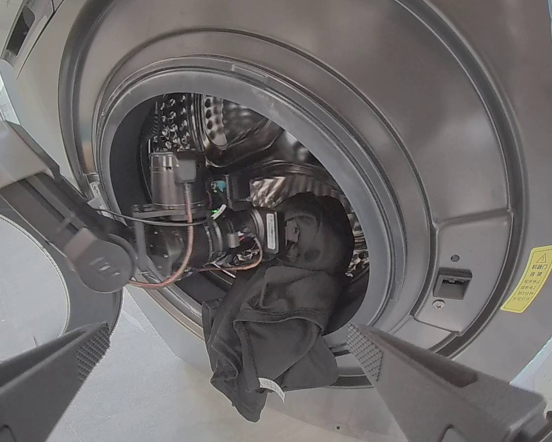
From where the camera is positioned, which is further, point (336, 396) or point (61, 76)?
point (336, 396)

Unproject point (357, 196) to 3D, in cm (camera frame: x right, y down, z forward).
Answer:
(4.6, -1.3, 14.3)

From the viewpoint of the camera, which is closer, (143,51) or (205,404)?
(143,51)

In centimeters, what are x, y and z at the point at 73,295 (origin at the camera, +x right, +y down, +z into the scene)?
(-28.8, 11.8, 29.2)

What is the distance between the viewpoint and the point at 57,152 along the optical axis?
10.28 inches

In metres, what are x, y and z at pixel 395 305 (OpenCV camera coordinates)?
(0.089, 0.062, 0.181)

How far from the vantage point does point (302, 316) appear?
0.245 m

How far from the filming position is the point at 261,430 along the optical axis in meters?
0.452

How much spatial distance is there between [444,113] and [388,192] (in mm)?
49

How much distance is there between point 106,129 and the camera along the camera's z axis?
19.5cm

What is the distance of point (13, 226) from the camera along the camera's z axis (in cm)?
21.3

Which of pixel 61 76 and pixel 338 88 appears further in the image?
pixel 61 76

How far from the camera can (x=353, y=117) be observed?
0.122 meters

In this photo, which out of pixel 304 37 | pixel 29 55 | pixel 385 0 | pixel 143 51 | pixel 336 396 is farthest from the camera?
pixel 336 396

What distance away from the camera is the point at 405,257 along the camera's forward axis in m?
0.154

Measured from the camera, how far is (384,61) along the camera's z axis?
0.098 meters

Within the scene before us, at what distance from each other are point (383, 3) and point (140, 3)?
14.3 cm

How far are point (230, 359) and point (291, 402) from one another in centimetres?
23.1

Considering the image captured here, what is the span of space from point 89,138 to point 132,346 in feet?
2.192

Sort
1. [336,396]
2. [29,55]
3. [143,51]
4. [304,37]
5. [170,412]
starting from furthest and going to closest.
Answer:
[170,412] → [336,396] → [29,55] → [143,51] → [304,37]

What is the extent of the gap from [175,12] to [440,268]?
8.81 inches

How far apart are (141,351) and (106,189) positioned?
0.587m

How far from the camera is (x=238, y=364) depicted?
256mm
